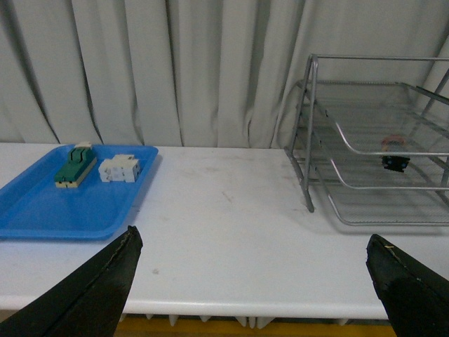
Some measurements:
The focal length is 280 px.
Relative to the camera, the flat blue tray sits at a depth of 21.4 inches.
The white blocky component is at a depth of 23.0 inches.
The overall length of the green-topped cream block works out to 4.5 inches.
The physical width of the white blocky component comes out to 3.3 inches.
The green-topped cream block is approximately 2.1 inches in width.
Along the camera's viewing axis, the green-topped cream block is 23.6 inches out.
